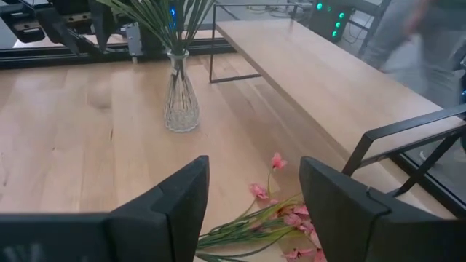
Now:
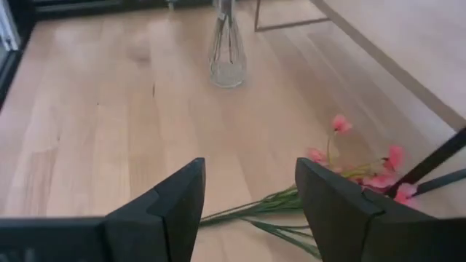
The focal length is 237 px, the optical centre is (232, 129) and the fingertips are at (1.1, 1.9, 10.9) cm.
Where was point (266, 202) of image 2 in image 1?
[211, 235]
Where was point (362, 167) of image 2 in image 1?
[296, 197]
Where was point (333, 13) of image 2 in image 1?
[263, 72]
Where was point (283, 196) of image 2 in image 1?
[228, 228]
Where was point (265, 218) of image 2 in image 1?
[208, 250]
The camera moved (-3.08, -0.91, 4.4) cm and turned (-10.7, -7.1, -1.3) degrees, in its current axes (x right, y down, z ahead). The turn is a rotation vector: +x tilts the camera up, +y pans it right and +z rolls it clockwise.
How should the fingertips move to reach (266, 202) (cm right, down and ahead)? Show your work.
Same point in image 1: (211, 235)
Lens distortion: small
With the camera's turn undone = (211, 235) rotated by (10.7, 7.1, 1.3) degrees = (239, 185)
Shift in x = 239 − 266 = -27 px
Pixels from centre = 239 − 232 = 7 px
Depth = (focal length × move right − pixels from centre × move ahead) ÷ shift = (237 × (-3.08) − 7 × 4.4) ÷ (-27) = (-729.96 − 30.8) ÷ (-27) = -760.76 ÷ (-27) = 28.2 cm
Right of the camera = (x − centre x) × depth ÷ focal length = (266 − 232) × 28.2 ÷ 237 = 4.0 cm
Down from the camera = (y − centre y) × depth ÷ focal length = (202 − 129) × 28.2 ÷ 237 = 8.7 cm
Offset = (right, down, depth) − fingertips = (4.0, 8.7, 28.2) − (1.1, 1.9, 10.9) = (2.9, 6.8, 17.3) cm
If I closed now, would that point be between the fingertips? no
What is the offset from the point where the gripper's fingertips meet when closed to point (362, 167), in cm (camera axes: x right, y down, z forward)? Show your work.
Same point in image 1: (296, 197)
Lens distortion: small
With the camera's turn undone = (296, 197) rotated by (10.7, 7.1, 1.3) degrees = (325, 155)
Shift in x = 325 − 362 = -37 px
Pixels from centre = 325 − 232 = 93 px
Depth = (focal length × move right − pixels from centre × move ahead) ÷ shift = (237 × (-3.08) − 93 × 4.4) ÷ (-37) = (-729.96 − 409.2) ÷ (-37) = -1139.16 ÷ (-37) = 30.8 cm
Right of the camera ≈ 17.1 cm
Down from the camera ≈ 5.1 cm
Offset = (right, down, depth) − fingertips = (17.1, 5.1, 30.8) − (1.1, 1.9, 10.9) = (16.0, 3.2, 19.9) cm
If I closed now, would that point be between the fingertips? no
